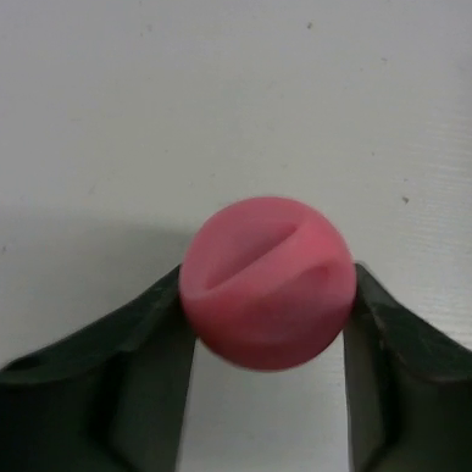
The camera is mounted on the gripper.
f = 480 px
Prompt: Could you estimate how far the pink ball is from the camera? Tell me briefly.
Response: 10.3 cm or so.

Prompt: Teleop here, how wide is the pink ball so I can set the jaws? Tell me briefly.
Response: Around 3.9 cm across.

